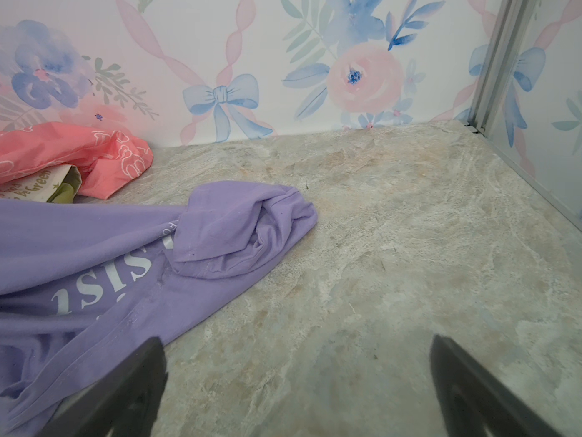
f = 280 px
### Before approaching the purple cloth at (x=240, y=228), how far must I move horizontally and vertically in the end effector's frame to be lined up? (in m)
left 0.061 metres and down 0.082 metres

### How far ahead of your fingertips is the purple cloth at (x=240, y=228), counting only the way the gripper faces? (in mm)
193 millimetres

